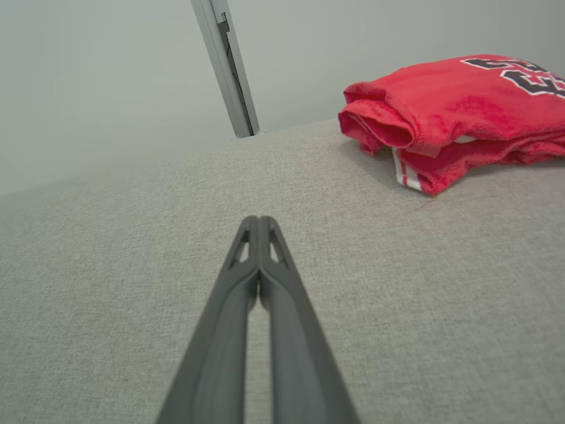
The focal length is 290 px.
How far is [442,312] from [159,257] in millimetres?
204

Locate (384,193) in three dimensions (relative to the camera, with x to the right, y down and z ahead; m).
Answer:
(0.085, -0.016, 0.246)

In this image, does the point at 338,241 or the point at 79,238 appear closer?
the point at 338,241

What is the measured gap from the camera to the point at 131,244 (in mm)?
253

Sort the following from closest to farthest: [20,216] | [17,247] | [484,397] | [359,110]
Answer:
[484,397] < [359,110] < [17,247] < [20,216]

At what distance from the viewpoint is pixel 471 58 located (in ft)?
1.021

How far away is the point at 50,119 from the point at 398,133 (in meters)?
0.828

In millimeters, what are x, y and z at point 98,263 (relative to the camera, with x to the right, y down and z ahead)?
(-162, 45, 242)

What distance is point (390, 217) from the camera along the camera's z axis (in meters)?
0.224

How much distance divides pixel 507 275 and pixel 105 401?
0.246 metres

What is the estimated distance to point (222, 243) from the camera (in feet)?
0.761

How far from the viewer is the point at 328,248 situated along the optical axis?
21.0cm

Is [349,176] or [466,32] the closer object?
[349,176]

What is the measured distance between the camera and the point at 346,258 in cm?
20.1

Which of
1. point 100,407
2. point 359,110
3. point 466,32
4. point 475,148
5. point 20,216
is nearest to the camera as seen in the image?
point 100,407

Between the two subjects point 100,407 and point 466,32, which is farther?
point 466,32

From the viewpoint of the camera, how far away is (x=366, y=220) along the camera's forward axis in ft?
0.738

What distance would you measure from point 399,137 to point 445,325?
0.136 meters

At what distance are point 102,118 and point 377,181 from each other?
2.309ft

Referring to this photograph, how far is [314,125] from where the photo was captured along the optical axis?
0.402 m

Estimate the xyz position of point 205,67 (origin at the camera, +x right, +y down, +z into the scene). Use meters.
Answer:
(-0.168, -0.317, 0.611)

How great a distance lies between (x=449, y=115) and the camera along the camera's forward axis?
8.53 inches

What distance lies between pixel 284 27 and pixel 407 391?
63.2cm
